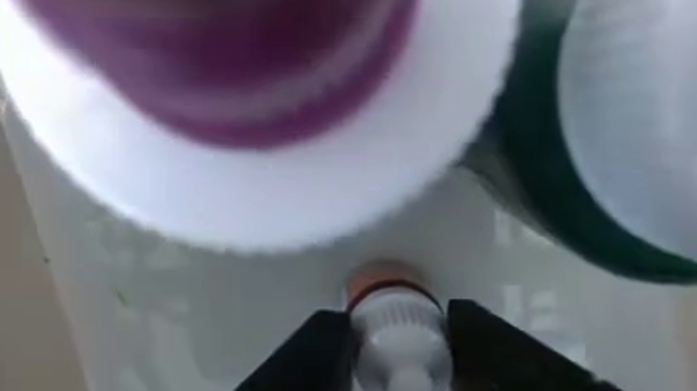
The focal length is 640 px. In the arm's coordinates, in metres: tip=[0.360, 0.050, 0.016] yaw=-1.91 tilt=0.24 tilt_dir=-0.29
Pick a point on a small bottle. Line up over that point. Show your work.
Small bottle: pixel (392, 331)
Going straight down, the gripper lands at: (402, 328)
Gap right in the image ≈ -0.002 m
Gap up in the image ≈ 0.003 m
Image right, in the arm's axes = (cos(yaw), sin(yaw)) = (cos(-1.91), sin(-1.91)) = (-0.333, -0.943)
Image up, in the arm's axes = (-sin(yaw), cos(yaw)) = (0.943, -0.333)
Move = gap right * image right + gap up * image up = -0.002 * (-0.333, -0.943) + 0.003 * (0.943, -0.333) = (0.003, 0.001) m
Target = tip + move = (0.360, 0.050) + (0.003, 0.001) = (0.363, 0.051) m
Length of the move = sqrt(0.003^2 + 0.001^2) = 0.003 m
Already lined up (within 0.02 m)? 0.003 < 0.02, so yes
